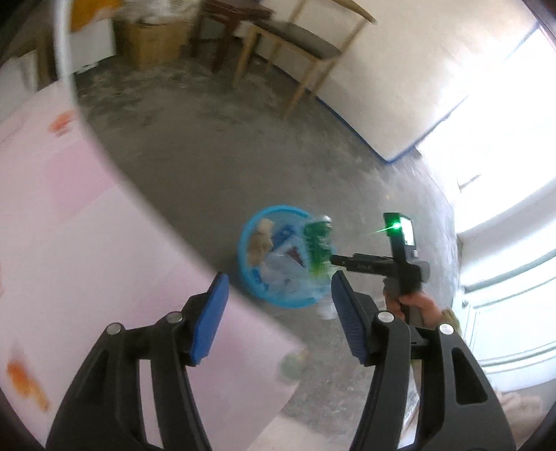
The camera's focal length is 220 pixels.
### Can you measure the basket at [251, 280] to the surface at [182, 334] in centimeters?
The 3D distance between the basket at [251, 280] and the surface at [182, 334] comes to 39 centimeters.

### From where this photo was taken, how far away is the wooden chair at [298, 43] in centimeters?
From where the picture was taken, the wooden chair at [298, 43] is about 67 centimeters away.

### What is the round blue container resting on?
The round blue container is on the grey floor.

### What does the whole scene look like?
The camera looks down at a grey floor beside a table with a pale, patterned cover. A round blue container with several items in it sits on the floor, and wooden furniture stands in the background. On the right, a hand holds a black device, and dark gripper parts show along the bottom edge.

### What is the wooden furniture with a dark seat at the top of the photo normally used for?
Sitting on

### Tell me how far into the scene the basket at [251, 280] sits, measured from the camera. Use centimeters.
Seen from the camera, the basket at [251, 280] lies at a depth of 45 centimeters.

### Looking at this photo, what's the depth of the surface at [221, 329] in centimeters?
The photo places the surface at [221, 329] at a depth of 15 centimeters.

